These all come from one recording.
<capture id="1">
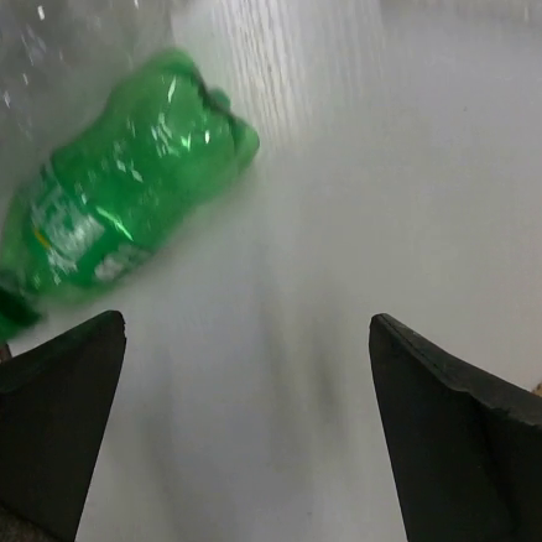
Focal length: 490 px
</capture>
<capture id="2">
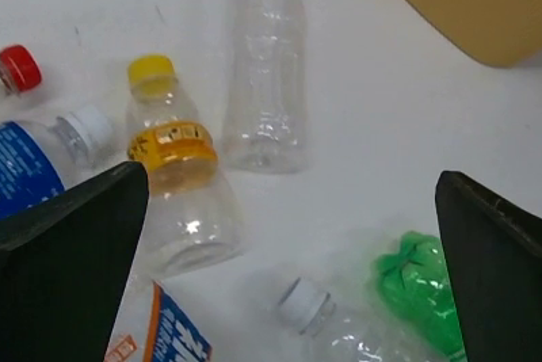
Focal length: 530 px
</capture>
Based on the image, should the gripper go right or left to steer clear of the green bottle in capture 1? right
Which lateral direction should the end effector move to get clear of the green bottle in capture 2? left
